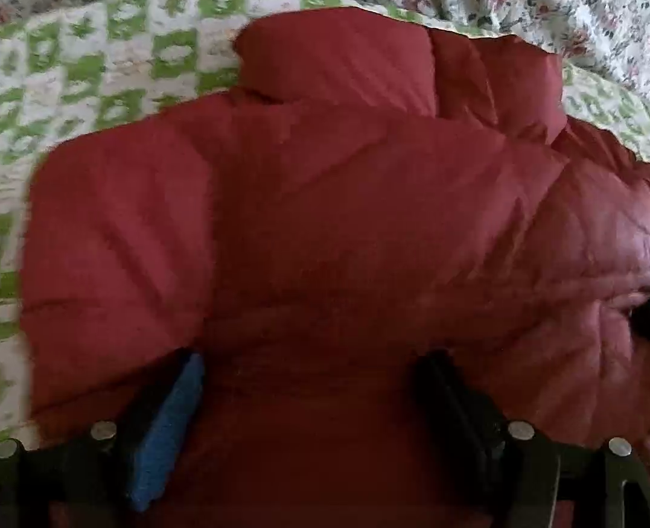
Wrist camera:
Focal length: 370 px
What is the depth value of the spot at pixel (325,74)?
=> 19.7 cm
What's the z-distance of the spot at pixel (540,61) from the camera?
=> 22.9 cm
The spot at pixel (155,72) is how far from the spot at pixel (540,61)?
=> 30.1 cm
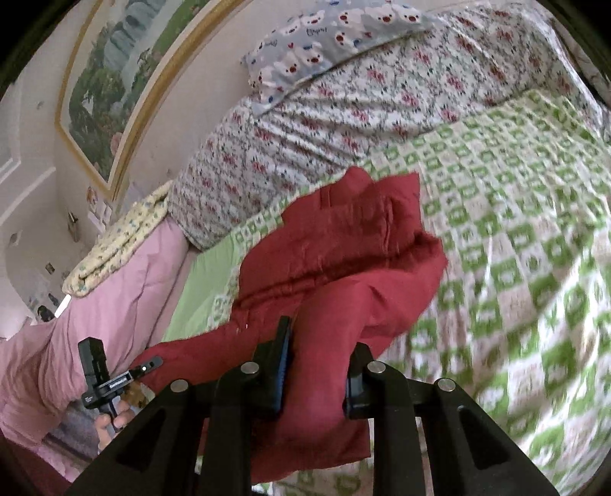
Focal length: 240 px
What is the depth value of the spot at pixel (338,254)?
=> 36.4 cm
What's the z-distance of the spot at pixel (216,140) from the camera?
=> 62.3 cm
The spot at pixel (338,254) is how far from the spot at pixel (209,249)?
=> 74.5 cm
